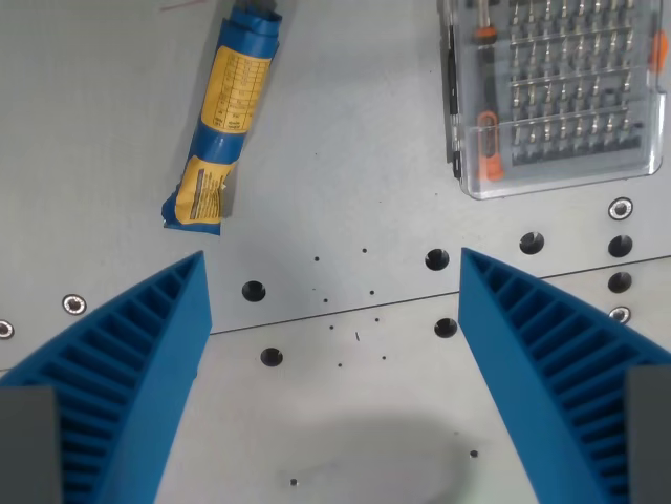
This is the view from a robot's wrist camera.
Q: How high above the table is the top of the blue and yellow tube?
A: 36 mm
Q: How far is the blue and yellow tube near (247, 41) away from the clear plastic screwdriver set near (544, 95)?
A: 191 mm
